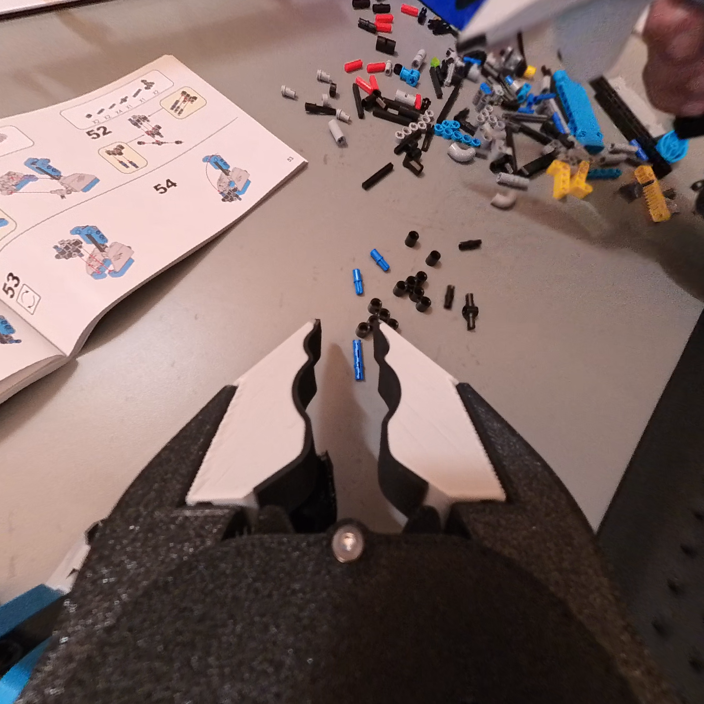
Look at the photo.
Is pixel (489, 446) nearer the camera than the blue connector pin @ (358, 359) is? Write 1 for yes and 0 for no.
1
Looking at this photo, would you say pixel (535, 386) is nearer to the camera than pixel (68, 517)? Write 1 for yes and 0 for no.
0
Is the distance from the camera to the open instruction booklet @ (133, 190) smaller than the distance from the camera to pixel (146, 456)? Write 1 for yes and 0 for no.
0
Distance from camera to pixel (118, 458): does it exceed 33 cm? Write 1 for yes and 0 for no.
0
